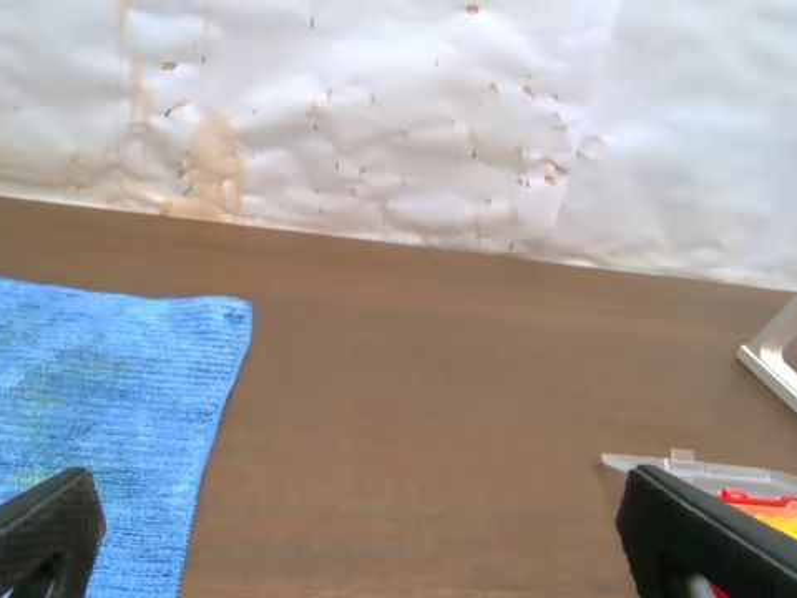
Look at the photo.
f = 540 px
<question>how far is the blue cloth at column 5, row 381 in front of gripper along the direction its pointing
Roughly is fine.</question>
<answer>20 cm</answer>
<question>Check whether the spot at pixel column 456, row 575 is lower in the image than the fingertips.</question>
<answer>yes</answer>
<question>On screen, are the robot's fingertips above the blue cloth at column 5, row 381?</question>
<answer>no</answer>
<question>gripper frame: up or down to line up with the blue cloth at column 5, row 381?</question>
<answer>down</answer>
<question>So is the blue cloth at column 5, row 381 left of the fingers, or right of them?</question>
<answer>left</answer>
